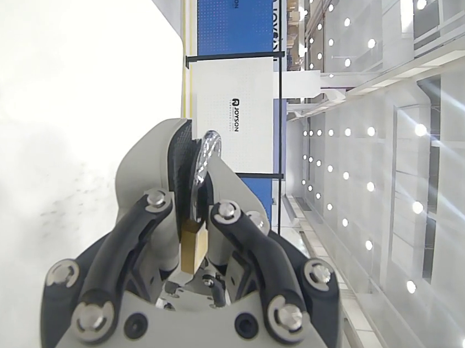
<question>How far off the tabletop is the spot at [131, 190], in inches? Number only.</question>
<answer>5.9</answer>
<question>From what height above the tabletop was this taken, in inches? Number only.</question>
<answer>7.7</answer>
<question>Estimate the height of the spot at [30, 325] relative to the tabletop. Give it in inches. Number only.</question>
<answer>0.0</answer>
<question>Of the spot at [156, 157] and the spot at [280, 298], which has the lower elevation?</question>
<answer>spot at [156, 157]</answer>
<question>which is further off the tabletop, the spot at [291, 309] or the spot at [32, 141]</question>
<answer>spot at [291, 309]</answer>
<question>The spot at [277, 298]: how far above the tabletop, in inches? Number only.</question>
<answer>8.0</answer>
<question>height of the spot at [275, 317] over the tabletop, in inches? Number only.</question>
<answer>7.9</answer>
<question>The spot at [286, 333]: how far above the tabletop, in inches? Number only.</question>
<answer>8.0</answer>
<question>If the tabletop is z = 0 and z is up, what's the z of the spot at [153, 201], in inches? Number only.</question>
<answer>6.4</answer>
